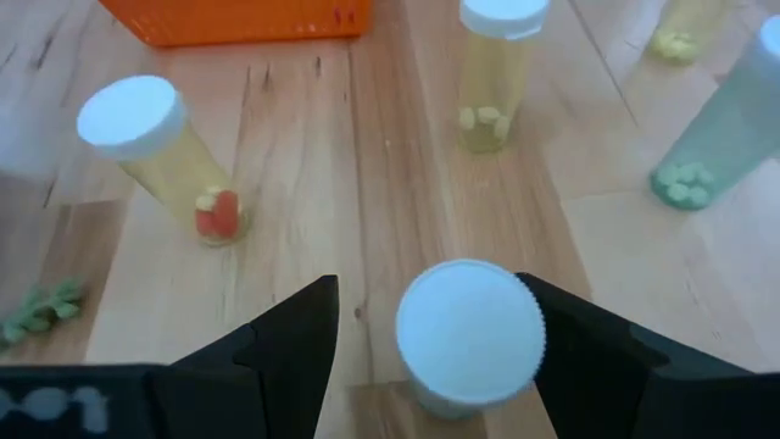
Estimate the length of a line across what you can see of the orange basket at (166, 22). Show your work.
Physical size ≈ 12.6 cm
Edge pixels: (122, 23), (368, 23)
Size in pixels = 368 − 122 = 246 px
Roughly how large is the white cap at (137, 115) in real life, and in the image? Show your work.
Physical size ≈ 2.6 cm
Edge pixels: (86, 141), (179, 95)
Size in pixels = √((179 − 86)² + (141 − 95)²) = 104 px
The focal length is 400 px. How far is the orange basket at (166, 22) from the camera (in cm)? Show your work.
Depth = focal length × physical size ÷ size in pixels = 400 × 12.6 ÷ 246 = 20.5 cm
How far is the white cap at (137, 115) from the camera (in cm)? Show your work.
Depth = focal length × physical size ÷ size in pixels = 400 × 2.6 ÷ 104 = 10.0 cm
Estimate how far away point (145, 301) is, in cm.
14.3
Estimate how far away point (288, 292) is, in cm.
14.1
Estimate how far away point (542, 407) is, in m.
0.116
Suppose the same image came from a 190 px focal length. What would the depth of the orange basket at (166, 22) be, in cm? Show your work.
Depth = focal length × physical size ÷ size in pixels = 190 × 12.6 ÷ 246 = 9.7 cm
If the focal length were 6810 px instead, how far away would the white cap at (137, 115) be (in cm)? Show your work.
Depth = focal length × physical size ÷ size in pixels = 6810 × 2.6 ÷ 104 = 170.2 cm
